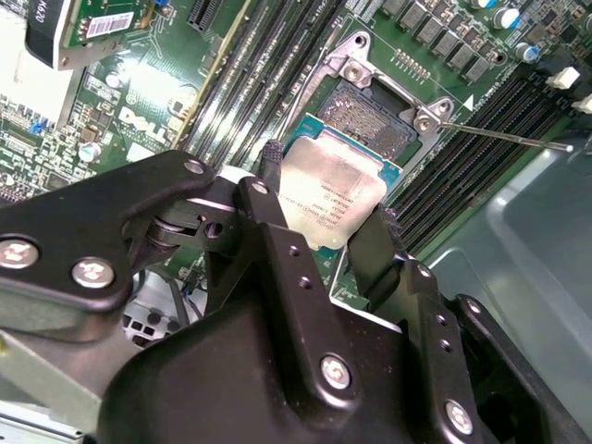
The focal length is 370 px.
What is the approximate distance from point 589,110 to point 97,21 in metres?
0.213

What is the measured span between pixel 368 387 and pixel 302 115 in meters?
0.150

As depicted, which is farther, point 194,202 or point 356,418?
point 194,202

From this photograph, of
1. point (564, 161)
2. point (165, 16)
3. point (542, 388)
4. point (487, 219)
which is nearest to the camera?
point (542, 388)

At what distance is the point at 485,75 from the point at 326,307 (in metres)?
0.165

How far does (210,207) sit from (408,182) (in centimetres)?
14.4

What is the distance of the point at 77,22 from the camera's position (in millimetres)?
111

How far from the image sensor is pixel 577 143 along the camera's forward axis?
0.190 meters

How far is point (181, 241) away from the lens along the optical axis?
0.336ft

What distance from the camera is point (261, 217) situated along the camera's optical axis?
9.7 centimetres

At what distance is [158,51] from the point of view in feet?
0.583

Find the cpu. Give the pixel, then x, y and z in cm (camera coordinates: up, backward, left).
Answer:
(333, 189), at (1.2, -14.3, -1.5)

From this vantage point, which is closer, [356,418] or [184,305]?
[356,418]

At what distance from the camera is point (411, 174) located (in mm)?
210

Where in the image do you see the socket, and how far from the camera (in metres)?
(371, 116), 0.192 metres

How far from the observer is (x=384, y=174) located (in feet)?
0.495

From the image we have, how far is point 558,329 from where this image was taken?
0.153 metres

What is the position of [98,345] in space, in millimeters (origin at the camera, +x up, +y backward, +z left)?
(-21, -62, 33)

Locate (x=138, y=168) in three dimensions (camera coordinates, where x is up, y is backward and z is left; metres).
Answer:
(0.013, -0.093, 0.039)
